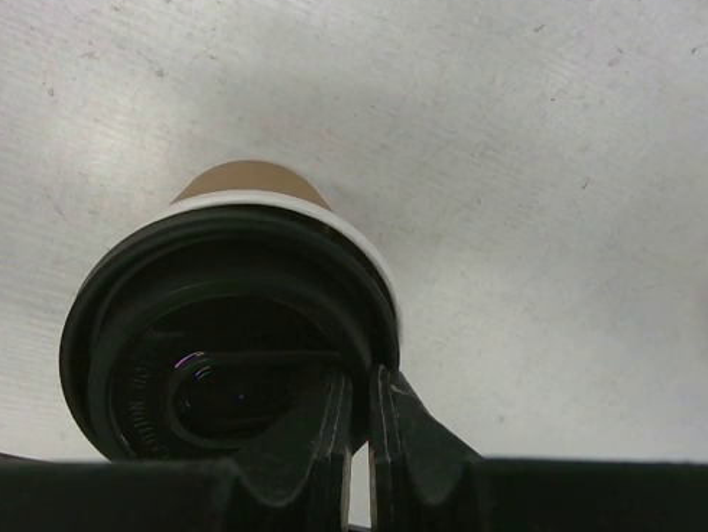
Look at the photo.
Between the black lid at (x=194, y=367) and the spot at (x=91, y=440), how far is it? Round it. Write numbers in words.
Four centimetres
Where along the depth axis is the black lid at (x=194, y=367), counting from the camera? Round it. Write numbers in words.
Fourteen centimetres
Looking at this photo, what's the depth of the spot at (x=273, y=398)? Round it. Write numbers in words.
Fifteen centimetres
